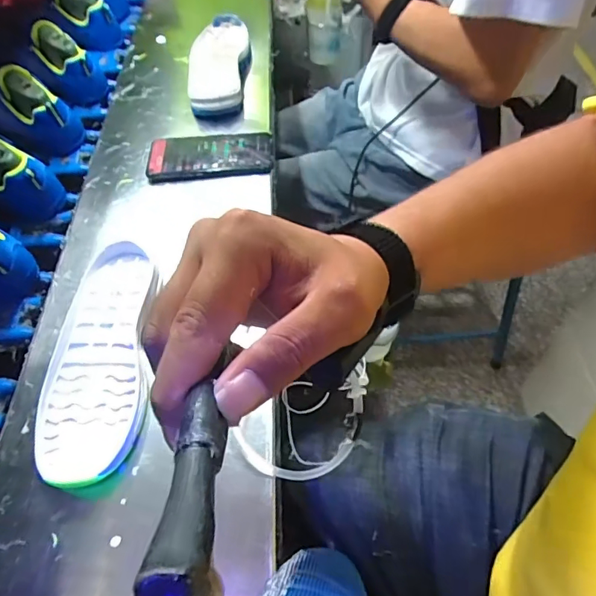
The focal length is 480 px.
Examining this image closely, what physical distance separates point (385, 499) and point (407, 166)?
1.574 ft

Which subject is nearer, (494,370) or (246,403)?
(246,403)

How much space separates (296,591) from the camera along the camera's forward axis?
17.9 centimetres

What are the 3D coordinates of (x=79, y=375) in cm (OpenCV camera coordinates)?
(-19.8, 7.0, 43.4)

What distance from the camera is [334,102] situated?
0.879 m

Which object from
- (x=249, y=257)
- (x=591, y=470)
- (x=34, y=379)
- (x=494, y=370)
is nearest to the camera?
(x=249, y=257)

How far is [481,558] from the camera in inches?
15.99

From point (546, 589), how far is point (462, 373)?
94.3 cm

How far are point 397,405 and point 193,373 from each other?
1.049 meters

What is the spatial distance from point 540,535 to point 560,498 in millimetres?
28

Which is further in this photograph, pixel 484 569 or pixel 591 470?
pixel 484 569

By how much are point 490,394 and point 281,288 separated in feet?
3.525

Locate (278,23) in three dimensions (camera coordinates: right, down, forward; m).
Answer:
(-0.038, -0.537, 0.939)

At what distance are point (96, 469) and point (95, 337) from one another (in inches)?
4.98

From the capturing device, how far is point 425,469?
0.467 m

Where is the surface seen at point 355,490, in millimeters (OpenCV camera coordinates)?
(57, 193, 480)

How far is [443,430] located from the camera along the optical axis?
49.2 centimetres

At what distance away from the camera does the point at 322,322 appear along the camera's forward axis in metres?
0.179

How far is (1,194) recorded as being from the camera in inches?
23.15

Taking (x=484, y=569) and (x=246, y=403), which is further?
(x=484, y=569)

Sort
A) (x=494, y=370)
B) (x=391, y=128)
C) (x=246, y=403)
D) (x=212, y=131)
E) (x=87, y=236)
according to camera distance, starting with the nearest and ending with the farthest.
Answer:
1. (x=246, y=403)
2. (x=87, y=236)
3. (x=212, y=131)
4. (x=391, y=128)
5. (x=494, y=370)

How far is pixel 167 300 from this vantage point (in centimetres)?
19.8

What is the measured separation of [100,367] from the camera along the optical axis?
1.433ft
